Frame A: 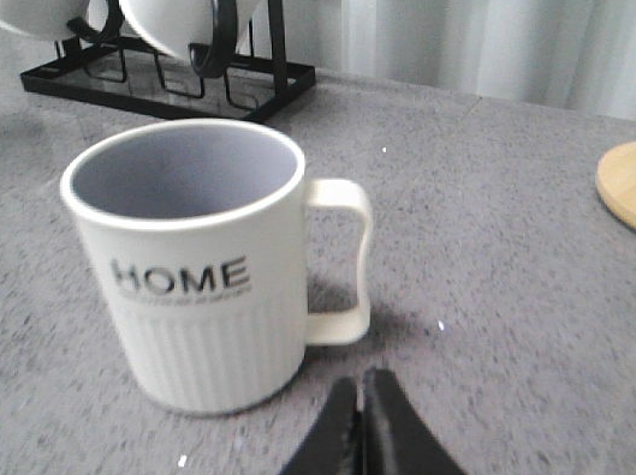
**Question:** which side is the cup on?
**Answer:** left

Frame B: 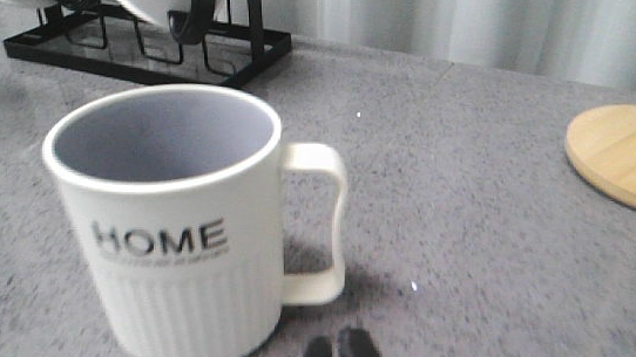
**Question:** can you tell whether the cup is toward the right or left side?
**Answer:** left

